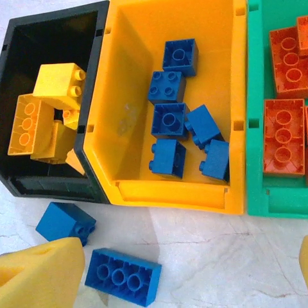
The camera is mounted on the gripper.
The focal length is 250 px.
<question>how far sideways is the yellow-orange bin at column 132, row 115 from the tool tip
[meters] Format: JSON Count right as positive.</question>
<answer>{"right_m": -0.05}</answer>
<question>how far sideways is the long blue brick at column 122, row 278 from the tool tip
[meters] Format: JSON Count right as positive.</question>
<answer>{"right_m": -0.06}</answer>
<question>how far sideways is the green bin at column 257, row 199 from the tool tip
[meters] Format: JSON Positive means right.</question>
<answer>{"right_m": 0.05}</answer>
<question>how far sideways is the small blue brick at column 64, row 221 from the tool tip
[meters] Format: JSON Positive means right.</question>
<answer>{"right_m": -0.12}</answer>
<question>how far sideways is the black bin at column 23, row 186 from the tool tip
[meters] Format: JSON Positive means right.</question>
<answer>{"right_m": -0.17}</answer>
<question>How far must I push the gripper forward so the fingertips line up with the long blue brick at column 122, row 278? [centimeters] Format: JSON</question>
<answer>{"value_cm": 9}</answer>
